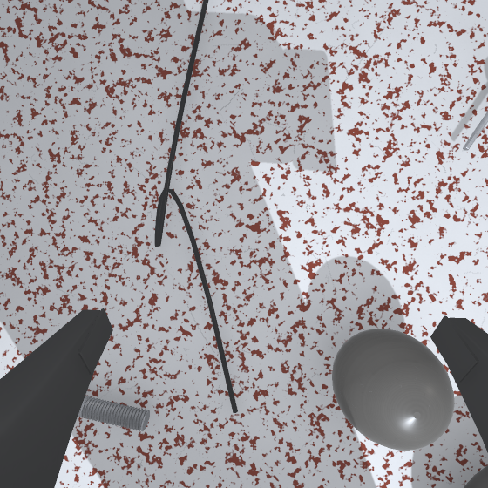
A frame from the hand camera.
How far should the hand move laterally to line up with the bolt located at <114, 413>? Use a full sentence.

The left-right offset of the bolt located at <114, 413> with respect to the end effector is 9.0 centimeters left.

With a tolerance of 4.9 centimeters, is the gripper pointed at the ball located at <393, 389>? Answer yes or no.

no

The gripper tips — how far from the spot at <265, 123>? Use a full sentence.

Right now, the spot at <265, 123> is 14.2 centimeters from the gripper tips.

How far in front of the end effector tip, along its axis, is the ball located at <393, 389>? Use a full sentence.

The forward distance from the fingertips along the gripper's pointing direction to the ball located at <393, 389> is 0.5 centimeters.

